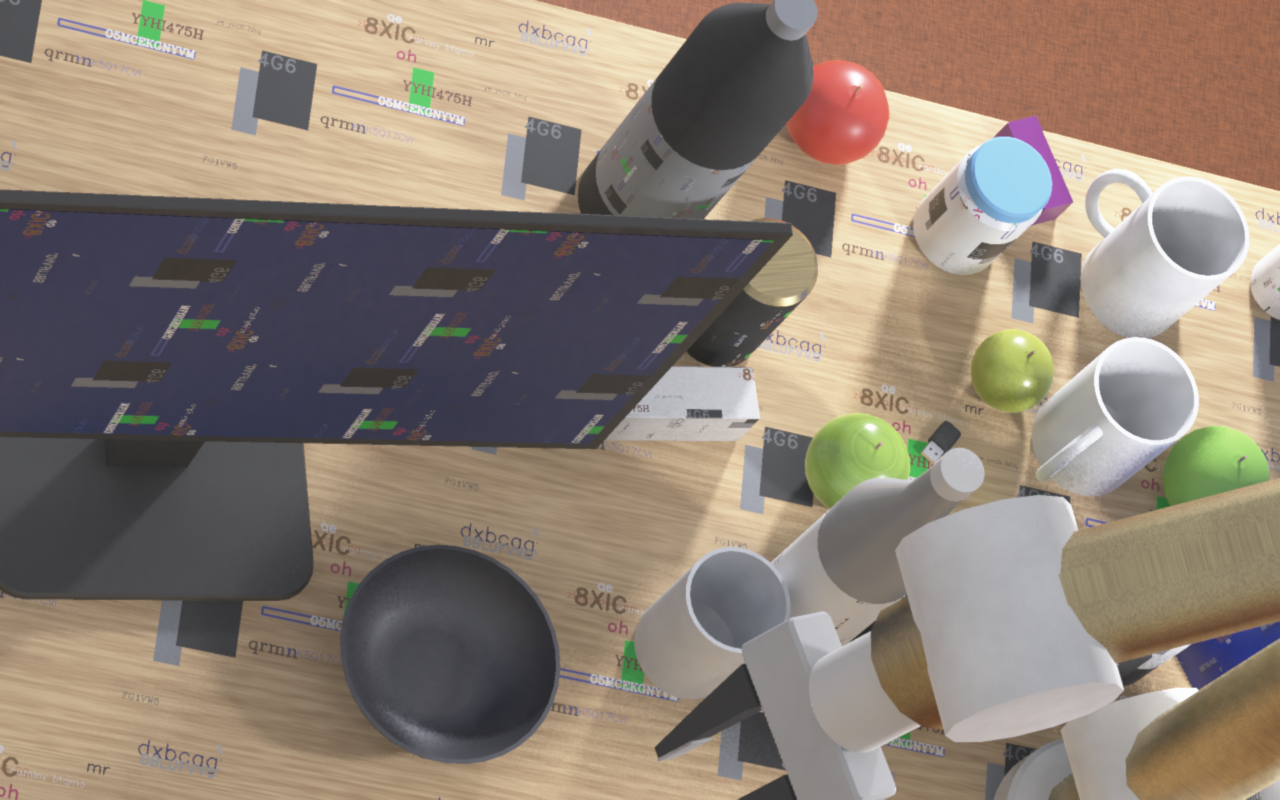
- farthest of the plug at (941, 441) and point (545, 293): the plug at (941, 441)
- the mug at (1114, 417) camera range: 2.96 meters
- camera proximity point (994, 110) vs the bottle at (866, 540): the bottle at (866, 540)
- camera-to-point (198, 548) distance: 2.67 meters
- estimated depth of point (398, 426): 2.63 meters
